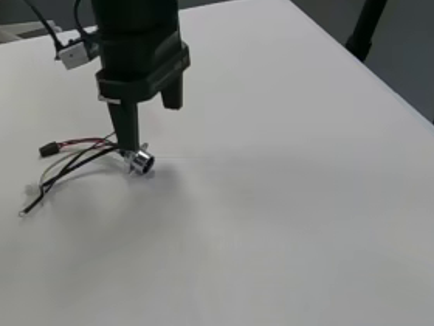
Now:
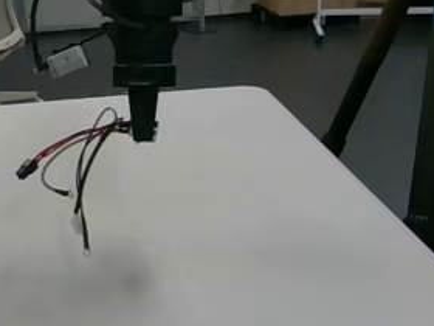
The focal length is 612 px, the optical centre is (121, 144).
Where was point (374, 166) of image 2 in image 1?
[403, 63]
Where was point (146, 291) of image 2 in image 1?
[175, 217]
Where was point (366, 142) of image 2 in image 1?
[394, 37]
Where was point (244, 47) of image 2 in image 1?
out of view
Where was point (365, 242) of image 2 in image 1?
[393, 149]
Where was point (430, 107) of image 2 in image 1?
out of view
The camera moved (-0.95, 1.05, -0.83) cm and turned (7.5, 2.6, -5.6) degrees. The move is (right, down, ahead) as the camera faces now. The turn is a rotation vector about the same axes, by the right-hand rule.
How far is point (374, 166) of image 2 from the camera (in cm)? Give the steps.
In image 1: (403, 63)
Lens distortion: small
With the camera's turn undone = (403, 63) rotated by (-7.5, -2.6, 5.6) degrees = (371, 170)
Disparity in y = 170 - 166 = 4 px, too small to triangulate
Depth by eye ≈ 260.7 cm
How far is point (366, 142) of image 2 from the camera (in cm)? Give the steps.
In image 1: (394, 37)
Lens distortion: small
With the camera's turn undone = (394, 37) rotated by (-7.5, -2.6, 5.6) degrees = (363, 144)
Disparity in x = 363 - 366 = -3 px, too small to triangulate
Depth by eye ≈ 286.1 cm
